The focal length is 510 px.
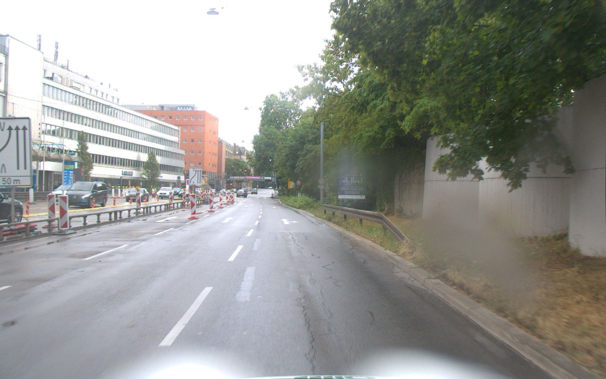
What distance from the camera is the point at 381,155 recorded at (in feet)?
74.0

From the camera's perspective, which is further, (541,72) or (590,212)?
(590,212)

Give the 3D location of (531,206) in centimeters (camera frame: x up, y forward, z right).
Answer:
(-45, 1192, 524)

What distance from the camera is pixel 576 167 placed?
896cm

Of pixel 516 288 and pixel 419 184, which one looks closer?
pixel 516 288

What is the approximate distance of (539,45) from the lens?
7.78 meters

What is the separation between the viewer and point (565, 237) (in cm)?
1081

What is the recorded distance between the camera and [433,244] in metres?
12.1

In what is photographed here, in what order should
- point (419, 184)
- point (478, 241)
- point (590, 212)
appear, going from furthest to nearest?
point (419, 184)
point (478, 241)
point (590, 212)

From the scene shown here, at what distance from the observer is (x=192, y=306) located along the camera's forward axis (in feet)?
21.7

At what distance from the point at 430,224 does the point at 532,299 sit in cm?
1006

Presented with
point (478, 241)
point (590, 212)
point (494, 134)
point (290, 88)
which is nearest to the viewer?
point (590, 212)

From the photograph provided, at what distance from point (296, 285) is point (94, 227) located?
13894 millimetres

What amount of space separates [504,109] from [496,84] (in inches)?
18.9

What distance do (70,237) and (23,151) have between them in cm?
314

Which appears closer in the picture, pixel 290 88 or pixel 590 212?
pixel 590 212

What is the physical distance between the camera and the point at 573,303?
6.20m

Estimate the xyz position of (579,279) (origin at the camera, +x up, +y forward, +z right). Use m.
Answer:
(-1.29, 7.40, 3.94)

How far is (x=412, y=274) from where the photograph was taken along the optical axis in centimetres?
930

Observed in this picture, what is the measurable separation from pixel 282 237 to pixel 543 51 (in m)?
10.6

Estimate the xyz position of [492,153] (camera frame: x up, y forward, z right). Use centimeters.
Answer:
(63, 1036, 375)

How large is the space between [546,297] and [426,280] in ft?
7.36

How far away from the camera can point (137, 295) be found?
24.0ft
